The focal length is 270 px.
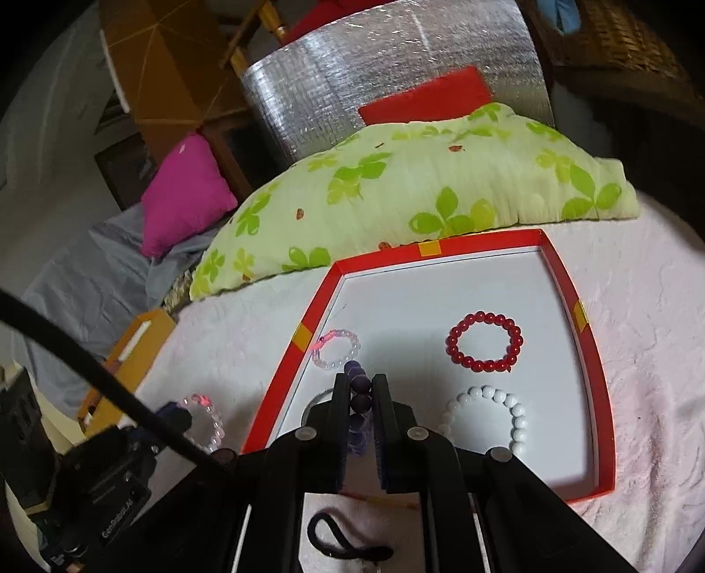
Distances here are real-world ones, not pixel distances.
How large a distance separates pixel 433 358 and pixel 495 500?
17.0 cm

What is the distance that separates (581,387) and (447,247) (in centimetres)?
21.0

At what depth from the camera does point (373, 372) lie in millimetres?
233

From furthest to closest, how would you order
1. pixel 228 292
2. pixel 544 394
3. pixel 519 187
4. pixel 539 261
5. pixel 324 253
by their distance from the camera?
pixel 228 292 > pixel 324 253 > pixel 519 187 > pixel 539 261 > pixel 544 394

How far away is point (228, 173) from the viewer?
0.772 meters

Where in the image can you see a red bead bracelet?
(484, 341)

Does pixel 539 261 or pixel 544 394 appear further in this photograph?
pixel 539 261

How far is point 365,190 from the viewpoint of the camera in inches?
14.05

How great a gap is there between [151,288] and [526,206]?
876 mm

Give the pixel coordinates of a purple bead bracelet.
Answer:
(359, 381)

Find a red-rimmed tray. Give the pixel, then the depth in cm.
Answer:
[585,352], 14.8 cm

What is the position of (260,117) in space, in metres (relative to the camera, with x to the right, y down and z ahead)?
(-0.373, -0.743, 0.801)

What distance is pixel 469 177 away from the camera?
0.296m

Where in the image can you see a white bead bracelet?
(498, 414)

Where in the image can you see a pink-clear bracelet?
[337,348]

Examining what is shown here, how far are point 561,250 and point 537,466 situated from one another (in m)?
0.249

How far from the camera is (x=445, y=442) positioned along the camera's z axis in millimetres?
73

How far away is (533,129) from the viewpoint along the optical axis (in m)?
0.341

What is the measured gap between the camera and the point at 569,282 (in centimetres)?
18.2

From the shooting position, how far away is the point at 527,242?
255 millimetres

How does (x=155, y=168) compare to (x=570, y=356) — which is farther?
(x=155, y=168)

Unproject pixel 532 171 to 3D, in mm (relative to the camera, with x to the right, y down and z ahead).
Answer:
(225, -179, 260)
